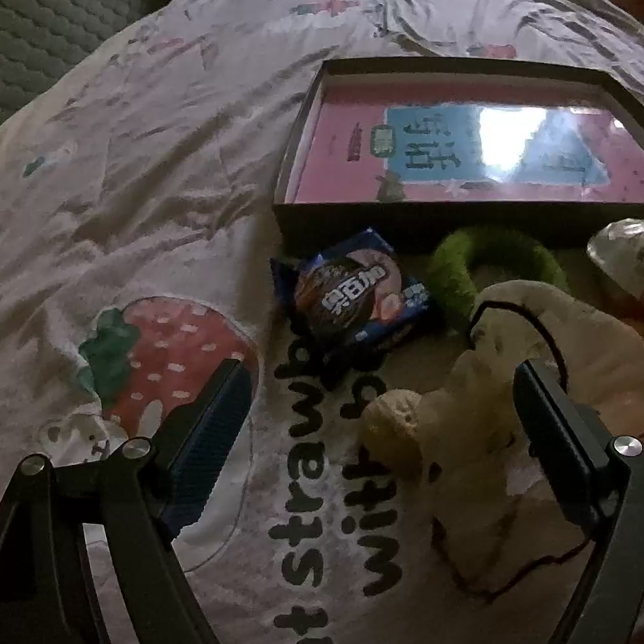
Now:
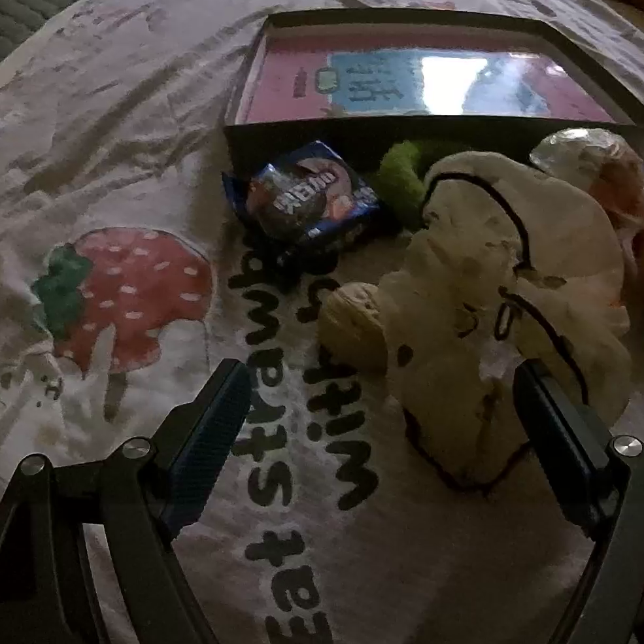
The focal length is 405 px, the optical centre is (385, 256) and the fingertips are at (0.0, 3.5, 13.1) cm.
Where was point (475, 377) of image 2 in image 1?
[500, 493]
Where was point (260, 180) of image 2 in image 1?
[309, 273]
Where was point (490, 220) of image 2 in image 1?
[535, 345]
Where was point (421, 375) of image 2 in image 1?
[450, 488]
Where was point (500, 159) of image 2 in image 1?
[549, 291]
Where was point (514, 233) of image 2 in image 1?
[554, 361]
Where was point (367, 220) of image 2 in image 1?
[415, 320]
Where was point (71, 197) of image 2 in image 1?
[119, 257]
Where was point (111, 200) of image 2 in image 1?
[160, 264]
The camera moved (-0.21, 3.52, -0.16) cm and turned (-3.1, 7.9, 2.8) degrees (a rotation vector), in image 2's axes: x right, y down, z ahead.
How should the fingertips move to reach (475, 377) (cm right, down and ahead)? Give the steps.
Match in image 1: (500, 493)
Lens distortion: too large to triangulate
Depth: about 12.0 cm
Right of the camera: about 2.8 cm
Down from the camera: about 3.7 cm
Offset = (right, down, depth) - fingertips = (2.8, 3.7, 12.0) - (0.0, 3.5, 13.1) = (2.8, 0.2, -1.1) cm
Would closing now pinch that exact spot? maybe
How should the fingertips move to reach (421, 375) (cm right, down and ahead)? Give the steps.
Match in image 1: (450, 488)
Lens distortion: too large to triangulate
Depth: about 12.8 cm
Right of the camera: about 1.2 cm
Down from the camera: about 3.9 cm
Offset = (right, down, depth) - fingertips = (1.2, 3.9, 12.8) - (0.0, 3.5, 13.1) = (1.2, 0.4, -0.3) cm
Would closing now pinch that exact spot? yes
